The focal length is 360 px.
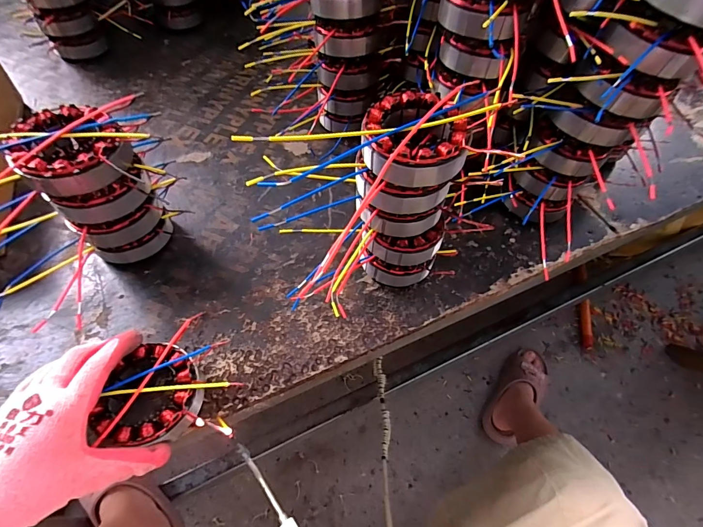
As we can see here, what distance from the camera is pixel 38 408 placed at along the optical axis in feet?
0.832

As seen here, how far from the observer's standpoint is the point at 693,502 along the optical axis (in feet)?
2.548

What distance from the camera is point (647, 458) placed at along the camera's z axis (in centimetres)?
81.9

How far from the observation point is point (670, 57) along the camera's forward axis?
312mm

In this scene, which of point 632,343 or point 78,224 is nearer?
point 78,224

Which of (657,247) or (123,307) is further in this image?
(657,247)

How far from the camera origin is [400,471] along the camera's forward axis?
80.3 centimetres

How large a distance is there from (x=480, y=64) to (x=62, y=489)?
509 millimetres

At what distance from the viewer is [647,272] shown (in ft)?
3.546

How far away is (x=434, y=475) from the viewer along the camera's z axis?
31.22 inches

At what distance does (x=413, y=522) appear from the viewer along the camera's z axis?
750 mm

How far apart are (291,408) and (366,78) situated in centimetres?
72.2

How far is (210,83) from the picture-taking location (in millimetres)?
621

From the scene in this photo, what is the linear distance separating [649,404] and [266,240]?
1002 mm

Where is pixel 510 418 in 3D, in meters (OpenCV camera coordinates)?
(0.342, 0.333, 0.783)

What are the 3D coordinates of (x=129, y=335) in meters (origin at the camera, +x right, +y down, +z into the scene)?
(-0.193, 0.063, 0.315)

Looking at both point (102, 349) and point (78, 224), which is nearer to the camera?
point (102, 349)

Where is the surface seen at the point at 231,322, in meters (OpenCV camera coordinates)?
(-0.128, 0.063, 0.387)

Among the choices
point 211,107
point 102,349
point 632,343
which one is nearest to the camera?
point 102,349

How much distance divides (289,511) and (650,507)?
77.1 centimetres

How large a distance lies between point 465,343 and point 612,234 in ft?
1.292

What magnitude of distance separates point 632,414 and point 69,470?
1084 mm

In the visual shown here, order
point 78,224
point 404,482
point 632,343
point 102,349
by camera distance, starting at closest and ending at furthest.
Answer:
point 102,349
point 78,224
point 404,482
point 632,343
